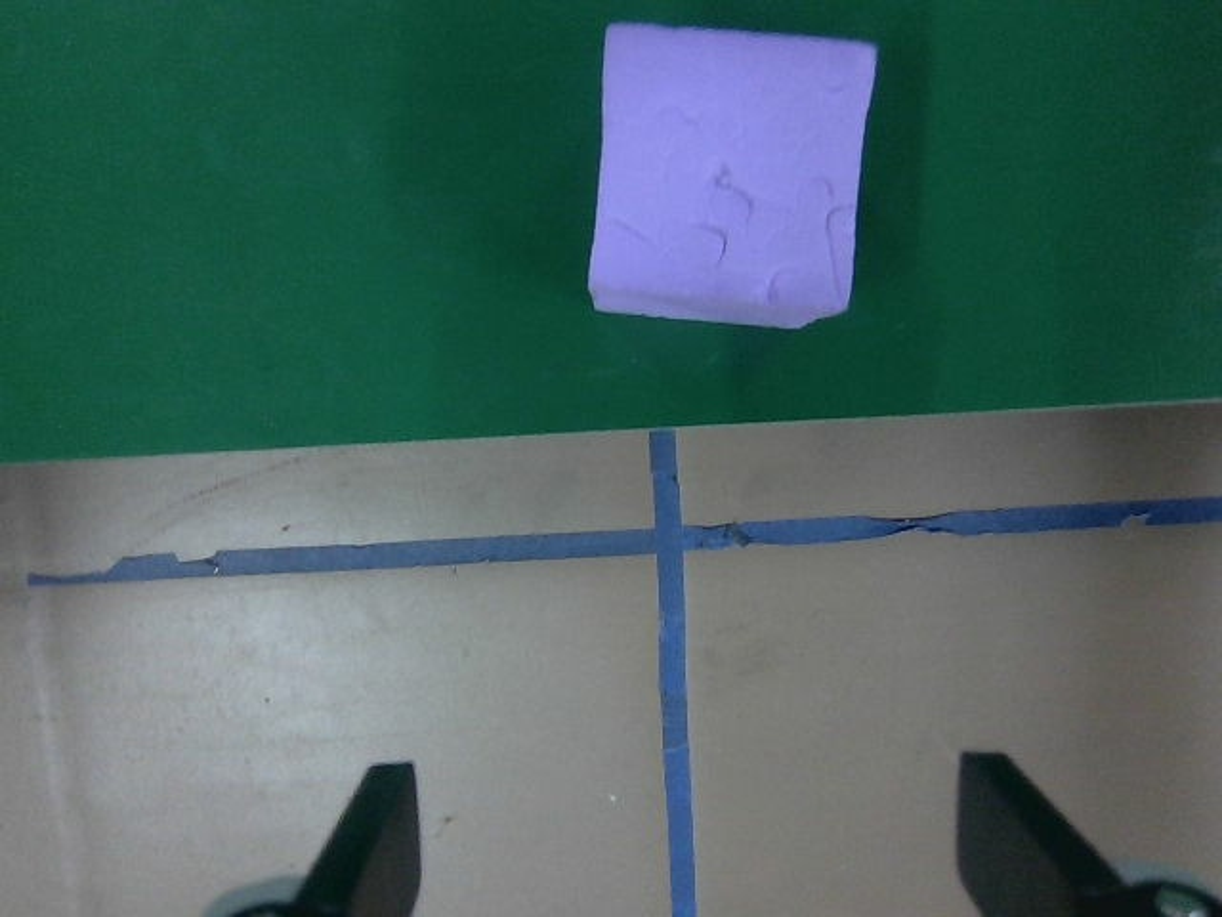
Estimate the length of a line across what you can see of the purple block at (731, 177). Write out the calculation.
Physical size ≈ 5.9 cm
Opposite edges: (601, 167), (858, 187)
Apparent size = √((858 - 601)² + (187 - 167)²) = 258 px
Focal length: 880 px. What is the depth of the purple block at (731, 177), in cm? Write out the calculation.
Distance = focal length · physical size / apparent size = 880 · 5.9 / 258 = 20.1 cm
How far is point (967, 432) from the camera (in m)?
0.336
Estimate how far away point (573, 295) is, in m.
0.257
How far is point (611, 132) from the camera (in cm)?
20.2
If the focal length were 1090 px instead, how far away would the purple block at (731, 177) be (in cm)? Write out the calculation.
Distance = focal length · physical size / apparent size = 1090 · 5.9 / 258 = 24.9 cm
